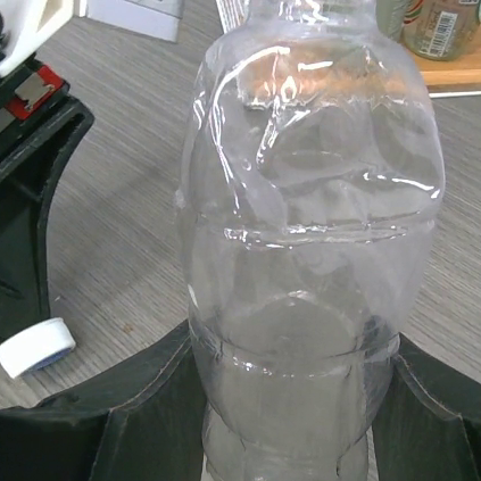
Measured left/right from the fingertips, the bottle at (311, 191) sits 0.5 cm to the right.
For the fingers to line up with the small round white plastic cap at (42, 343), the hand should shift 11.3 cm to the left.
